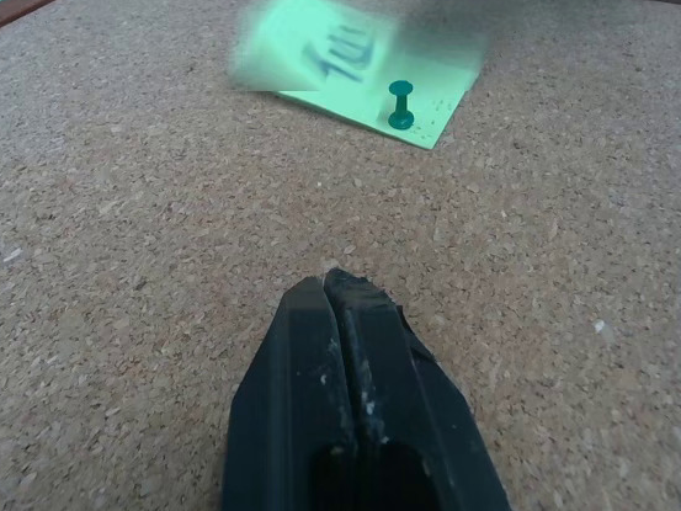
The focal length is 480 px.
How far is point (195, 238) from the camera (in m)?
0.121
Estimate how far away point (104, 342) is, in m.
0.102
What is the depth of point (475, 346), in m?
0.099
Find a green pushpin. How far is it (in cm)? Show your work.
Pixel: (400, 121)
Edge pixels: (400, 80), (400, 129)
Span in pixels = 129 - 80 = 49 px
Physical span ≈ 1.4 cm
Distance = focal length × physical span / span in pixels = 480 × 1.4 / 49 = 13.7 cm
